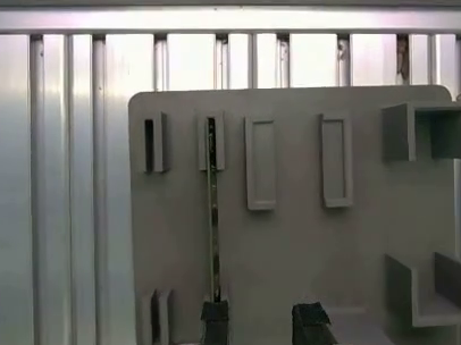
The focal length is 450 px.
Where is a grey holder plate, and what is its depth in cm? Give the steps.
Pixel: (319, 205)
Opposite edges: (134, 255), (454, 247)
Span in pixels = √((454 − 134)² + (255 − 247)²) = 320 px
Physical span ≈ 20.6 cm
Depth = focal length × physical span ÷ span in pixels = 450 × 20.6 ÷ 320 = 29.0 cm
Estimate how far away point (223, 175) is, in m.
0.283
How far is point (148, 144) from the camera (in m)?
0.265
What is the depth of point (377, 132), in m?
0.287
